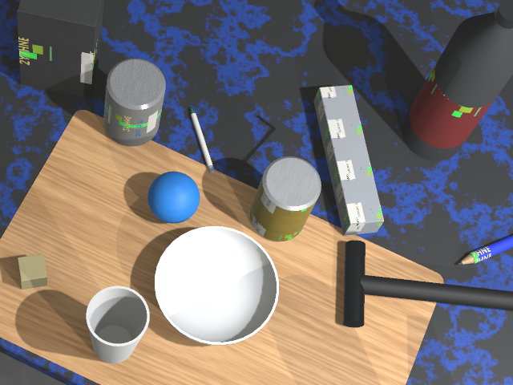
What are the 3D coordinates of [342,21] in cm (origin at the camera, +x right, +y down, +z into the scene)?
(12.5, -24.8, 166.1)

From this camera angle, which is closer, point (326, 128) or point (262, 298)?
point (262, 298)

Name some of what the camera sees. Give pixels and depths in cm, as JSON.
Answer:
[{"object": "pen", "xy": [202, 142], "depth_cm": 153.4}, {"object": "box", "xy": [60, 44], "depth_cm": 143.0}]

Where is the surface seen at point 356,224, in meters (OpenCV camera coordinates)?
(0.129, 0.041, 1.486)

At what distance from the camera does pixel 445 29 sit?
5.524ft

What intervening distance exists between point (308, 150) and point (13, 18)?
0.444 metres

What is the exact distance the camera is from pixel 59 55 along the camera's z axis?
4.772ft

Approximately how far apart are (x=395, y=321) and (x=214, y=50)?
453mm

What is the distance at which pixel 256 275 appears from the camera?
4.790ft

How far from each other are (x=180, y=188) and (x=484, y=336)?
440 mm

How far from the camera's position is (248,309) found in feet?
4.748

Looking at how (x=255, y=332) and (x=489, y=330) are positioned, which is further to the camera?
(x=489, y=330)

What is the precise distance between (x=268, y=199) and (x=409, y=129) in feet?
0.881

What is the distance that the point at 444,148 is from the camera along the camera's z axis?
1554mm

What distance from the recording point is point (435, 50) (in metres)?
1.665

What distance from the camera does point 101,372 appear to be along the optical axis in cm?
139.2

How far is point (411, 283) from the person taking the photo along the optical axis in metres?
1.479
